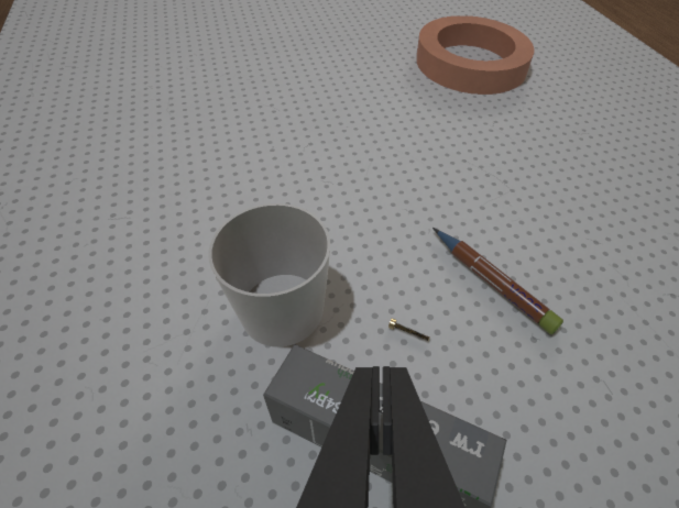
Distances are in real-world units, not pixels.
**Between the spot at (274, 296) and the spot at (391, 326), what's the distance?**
~3.1 inches

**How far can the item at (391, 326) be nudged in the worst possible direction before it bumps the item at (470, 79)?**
~9.9 inches

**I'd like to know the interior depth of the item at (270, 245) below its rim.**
~2.1 inches

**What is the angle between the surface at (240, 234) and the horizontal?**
~85°

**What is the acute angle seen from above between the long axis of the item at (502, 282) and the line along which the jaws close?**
~47°

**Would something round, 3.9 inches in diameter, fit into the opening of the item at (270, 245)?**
No

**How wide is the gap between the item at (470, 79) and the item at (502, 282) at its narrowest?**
~7.0 inches

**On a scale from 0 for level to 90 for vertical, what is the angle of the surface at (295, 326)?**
~84°

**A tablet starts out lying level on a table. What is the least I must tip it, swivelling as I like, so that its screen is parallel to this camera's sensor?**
~38°

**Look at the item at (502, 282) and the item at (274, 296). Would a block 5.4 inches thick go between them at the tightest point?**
No

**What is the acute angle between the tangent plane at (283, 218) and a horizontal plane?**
~85°

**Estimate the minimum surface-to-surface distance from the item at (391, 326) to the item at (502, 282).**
~2.0 inches

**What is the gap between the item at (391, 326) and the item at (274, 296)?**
~1.5 inches

